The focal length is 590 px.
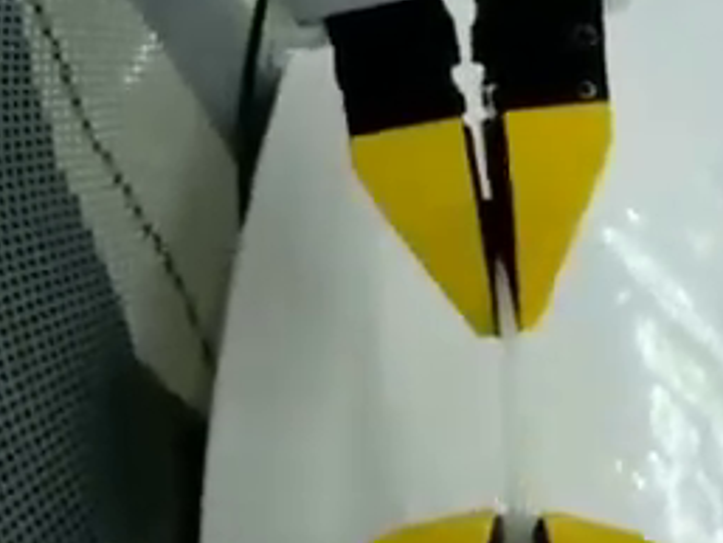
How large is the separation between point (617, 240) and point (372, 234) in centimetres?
9.5

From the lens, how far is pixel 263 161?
235 mm

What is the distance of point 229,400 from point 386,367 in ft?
0.167

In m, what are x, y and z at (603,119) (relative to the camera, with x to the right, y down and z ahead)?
(0.042, -0.027, 0.097)

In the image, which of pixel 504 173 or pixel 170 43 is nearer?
pixel 504 173

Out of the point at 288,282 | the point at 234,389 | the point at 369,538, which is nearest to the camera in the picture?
the point at 369,538

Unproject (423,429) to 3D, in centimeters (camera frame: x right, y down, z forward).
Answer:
(1.7, 4.8, 17.5)

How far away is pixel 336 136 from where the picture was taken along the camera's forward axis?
0.244 m

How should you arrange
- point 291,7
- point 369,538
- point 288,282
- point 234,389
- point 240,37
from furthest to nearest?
point 240,37 → point 288,282 → point 234,389 → point 369,538 → point 291,7

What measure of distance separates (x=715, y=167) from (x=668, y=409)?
0.135 metres

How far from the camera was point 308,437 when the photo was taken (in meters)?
0.174

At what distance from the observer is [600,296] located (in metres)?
0.202

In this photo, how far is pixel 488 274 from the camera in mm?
112

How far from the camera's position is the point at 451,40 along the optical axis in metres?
0.097

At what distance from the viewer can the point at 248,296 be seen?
0.659 feet

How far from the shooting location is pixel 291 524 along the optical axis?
0.159m

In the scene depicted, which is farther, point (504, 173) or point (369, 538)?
point (369, 538)

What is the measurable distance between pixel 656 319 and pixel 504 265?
11.6 cm

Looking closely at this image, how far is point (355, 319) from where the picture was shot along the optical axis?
0.196 meters

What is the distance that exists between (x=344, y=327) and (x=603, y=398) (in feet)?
0.287

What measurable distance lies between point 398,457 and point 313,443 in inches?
0.99

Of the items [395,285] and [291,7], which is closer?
[291,7]

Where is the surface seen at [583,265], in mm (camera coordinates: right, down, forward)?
(82, -1, 209)
